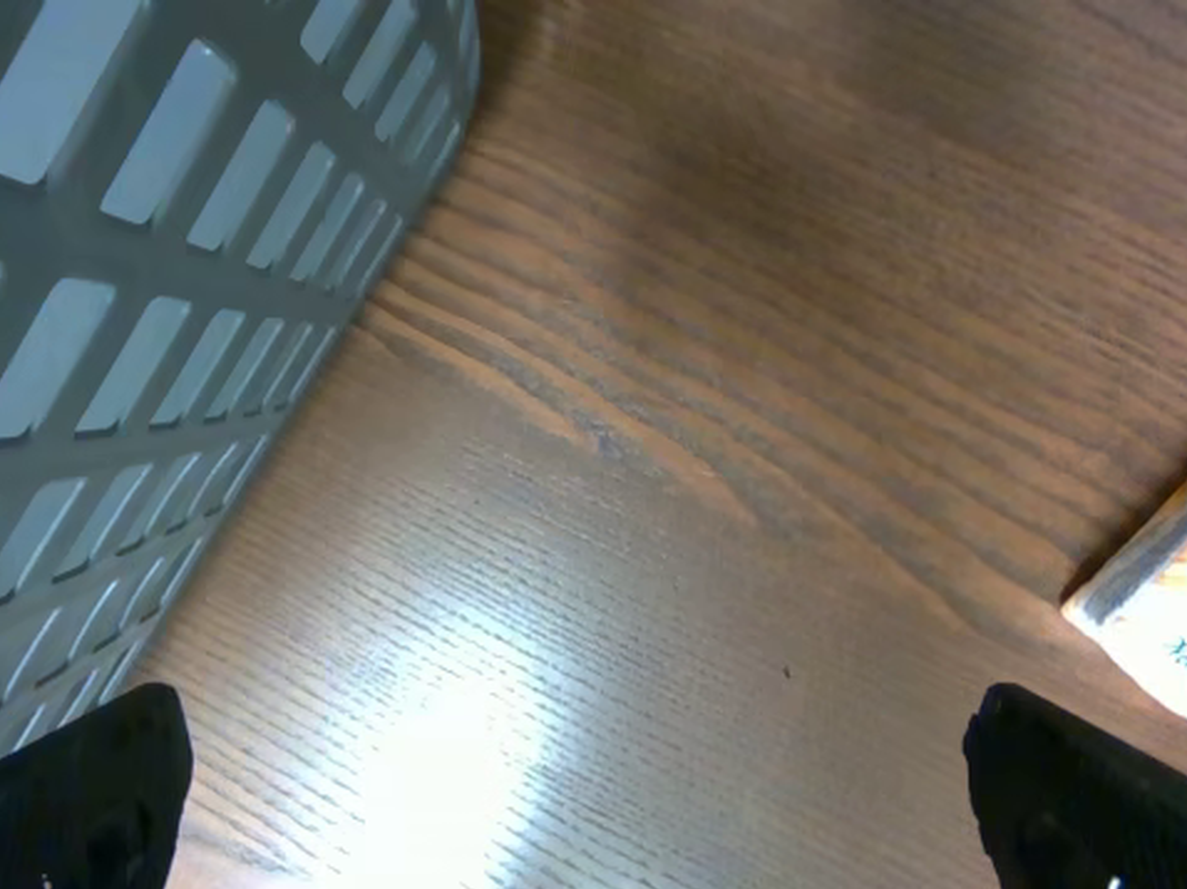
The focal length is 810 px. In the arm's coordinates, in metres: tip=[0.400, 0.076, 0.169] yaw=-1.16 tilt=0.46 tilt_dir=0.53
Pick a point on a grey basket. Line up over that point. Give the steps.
Grey basket: pixel (103, 185)
Going straight down, the gripper lands at: (597, 547)
Error right in the image ≈ -0.068 m
Error up in the image ≈ 0.070 m
Image right, in the arm's axes = (cos(yaw), sin(yaw)) = (cos(-1.16), sin(-1.16)) = (0.399, -0.917)
Image up, in the arm's axes = (-sin(yaw), cos(yaw)) = (0.917, 0.399)
Move = error right × image right + error up × image up = -0.068 × (0.399, -0.917) + 0.070 × (0.917, 0.399) = (0.037, 0.090) m
Goal = tip + move = (0.400, 0.076) + (0.037, 0.090) = (0.437, 0.166) m
Distance to move = √(0.037² + 0.090²) = 0.097 m
Lined up before the move (within 0.02 m)? 0.097 ≥ 0.02, so no
